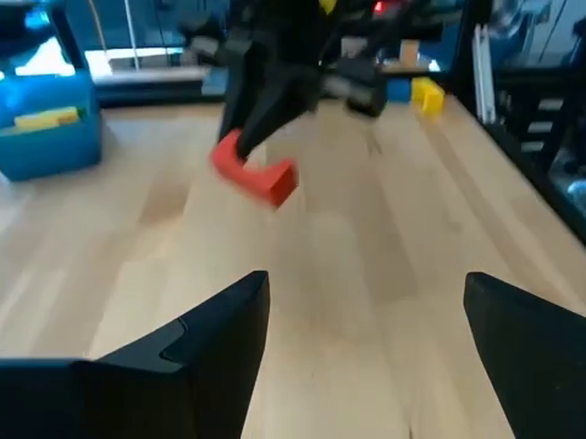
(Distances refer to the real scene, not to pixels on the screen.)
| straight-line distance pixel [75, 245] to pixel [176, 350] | 42 cm |
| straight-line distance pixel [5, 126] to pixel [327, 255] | 49 cm |
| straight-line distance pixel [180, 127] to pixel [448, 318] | 47 cm |
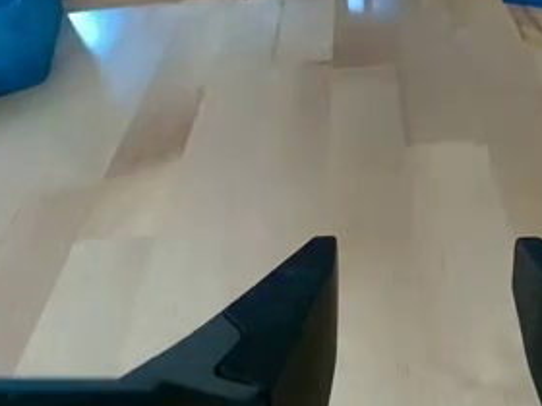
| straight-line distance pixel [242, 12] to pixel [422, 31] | 17 cm |
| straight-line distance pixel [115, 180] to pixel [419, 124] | 19 cm |
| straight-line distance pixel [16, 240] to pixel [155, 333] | 12 cm |
